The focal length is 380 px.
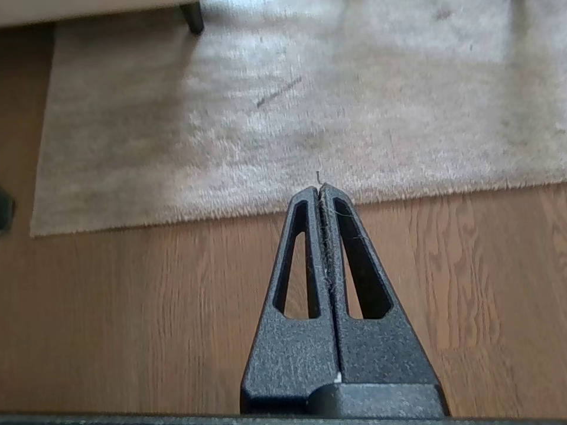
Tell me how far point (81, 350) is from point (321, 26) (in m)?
0.81

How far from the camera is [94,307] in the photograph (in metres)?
0.70

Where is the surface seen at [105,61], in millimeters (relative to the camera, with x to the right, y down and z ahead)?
(-400, -338, 857)

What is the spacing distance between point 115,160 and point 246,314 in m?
0.41

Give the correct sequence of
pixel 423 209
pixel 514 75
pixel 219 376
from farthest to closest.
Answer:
pixel 514 75 > pixel 423 209 > pixel 219 376

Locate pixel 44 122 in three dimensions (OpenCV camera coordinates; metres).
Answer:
(-0.514, -0.193, 0.821)

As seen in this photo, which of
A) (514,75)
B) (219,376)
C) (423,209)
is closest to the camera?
(219,376)

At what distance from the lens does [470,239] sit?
67.8 cm

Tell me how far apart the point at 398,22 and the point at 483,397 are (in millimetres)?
756

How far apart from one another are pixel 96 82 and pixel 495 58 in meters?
0.86

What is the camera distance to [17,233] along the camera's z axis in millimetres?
754

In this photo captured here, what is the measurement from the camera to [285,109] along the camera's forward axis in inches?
30.86

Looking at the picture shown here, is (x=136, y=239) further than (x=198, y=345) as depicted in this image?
Yes

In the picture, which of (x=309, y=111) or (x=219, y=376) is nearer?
(x=219, y=376)

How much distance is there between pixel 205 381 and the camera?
2.102 feet

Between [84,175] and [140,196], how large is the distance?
0.442 feet

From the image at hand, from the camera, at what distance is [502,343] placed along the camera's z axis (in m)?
0.62

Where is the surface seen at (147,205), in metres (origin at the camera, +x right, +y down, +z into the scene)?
(-0.265, -0.012, 0.740)

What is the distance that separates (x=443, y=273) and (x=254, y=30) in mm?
651

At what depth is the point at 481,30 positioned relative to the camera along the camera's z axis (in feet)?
2.66

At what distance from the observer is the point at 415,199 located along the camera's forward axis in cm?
70.8

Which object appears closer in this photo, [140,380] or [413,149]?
[140,380]

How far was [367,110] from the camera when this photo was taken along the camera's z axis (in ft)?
2.52
